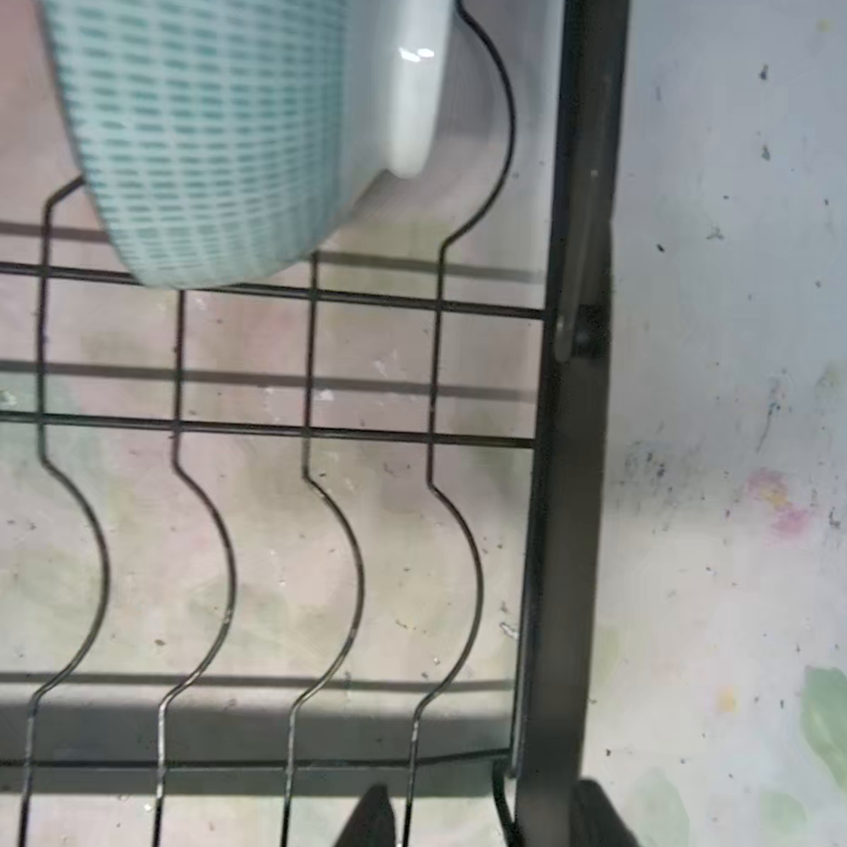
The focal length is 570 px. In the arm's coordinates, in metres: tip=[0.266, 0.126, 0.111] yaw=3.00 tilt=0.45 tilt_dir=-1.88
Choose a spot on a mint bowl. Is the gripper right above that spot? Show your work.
Mint bowl: at (211, 110)
Going straight down, the gripper lands at: (448, 634)
Gap right in the image ≈ -0.043 m
Gap up in the image ≈ 0.106 m
Image right, in the arm's axes = (cos(yaw), sin(yaw)) = (cos(3.00), sin(3.00)) = (-0.990, 0.141)
Image up, in the arm's axes = (-sin(yaw), cos(yaw)) = (-0.141, -0.990)
Move = gap right × image right + gap up × image up = -0.043 × (-0.990, 0.141) + 0.106 × (-0.141, -0.990) = (0.028, -0.111) m
Target = tip + move = (0.266, 0.126) + (0.028, -0.111) = (0.294, 0.015) m
Distance to move = √(0.028² + (-0.111)²) = 0.114 m
Lined up (within 0.02 m)? 0.114 ≥ 0.02, so no
